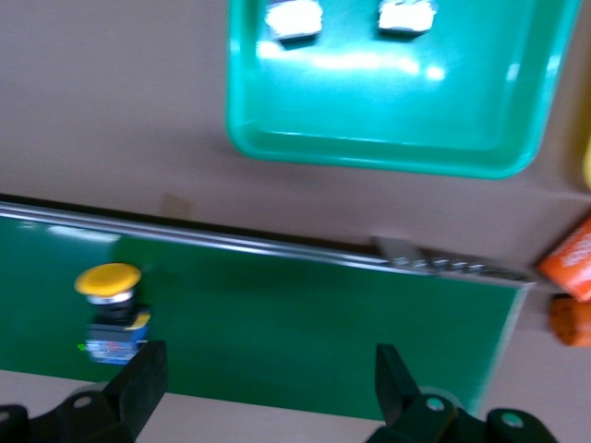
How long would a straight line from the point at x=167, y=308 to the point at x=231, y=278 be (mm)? 62
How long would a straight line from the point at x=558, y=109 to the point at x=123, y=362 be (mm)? 418
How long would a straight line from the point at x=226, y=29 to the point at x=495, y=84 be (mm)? 227
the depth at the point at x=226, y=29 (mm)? 289
